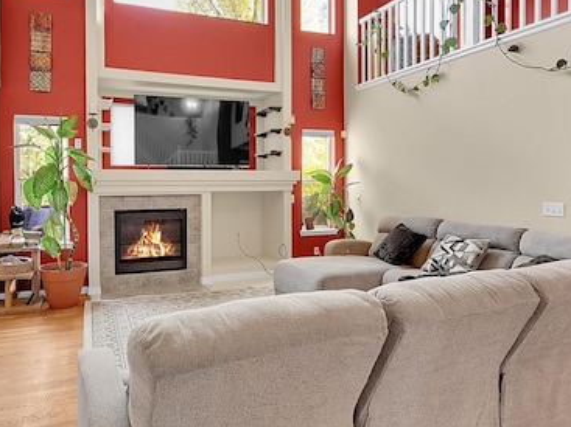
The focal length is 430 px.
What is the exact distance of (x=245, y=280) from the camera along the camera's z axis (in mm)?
5560

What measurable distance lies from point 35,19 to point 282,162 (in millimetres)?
3456

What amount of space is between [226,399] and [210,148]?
4436mm

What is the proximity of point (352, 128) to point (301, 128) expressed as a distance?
751 millimetres

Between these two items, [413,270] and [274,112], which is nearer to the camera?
[413,270]

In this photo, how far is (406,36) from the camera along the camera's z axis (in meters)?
5.42

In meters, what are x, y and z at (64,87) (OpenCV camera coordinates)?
(-2.57, -1.46, 4.53)

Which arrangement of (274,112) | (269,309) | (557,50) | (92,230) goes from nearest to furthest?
(269,309), (557,50), (92,230), (274,112)

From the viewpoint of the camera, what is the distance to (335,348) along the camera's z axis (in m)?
1.37

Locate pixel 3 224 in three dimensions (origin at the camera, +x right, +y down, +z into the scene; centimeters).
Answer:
(-317, 13, 436)

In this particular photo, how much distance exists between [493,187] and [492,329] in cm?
305

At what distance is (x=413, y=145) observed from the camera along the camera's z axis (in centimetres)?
540

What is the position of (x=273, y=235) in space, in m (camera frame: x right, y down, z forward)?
(-0.22, 0.29, 6.06)

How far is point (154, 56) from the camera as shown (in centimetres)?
498

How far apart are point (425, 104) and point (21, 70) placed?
4.60 meters

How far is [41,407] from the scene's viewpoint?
92.5 inches

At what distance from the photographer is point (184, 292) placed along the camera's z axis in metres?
4.93

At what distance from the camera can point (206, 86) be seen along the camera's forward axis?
5310 mm

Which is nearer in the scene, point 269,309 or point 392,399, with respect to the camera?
point 269,309

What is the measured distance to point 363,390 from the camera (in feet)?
5.29

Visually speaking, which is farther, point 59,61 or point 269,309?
point 59,61

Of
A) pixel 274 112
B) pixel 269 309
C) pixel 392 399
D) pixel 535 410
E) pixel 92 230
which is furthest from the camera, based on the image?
pixel 274 112

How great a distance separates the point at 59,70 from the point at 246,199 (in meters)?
3.00
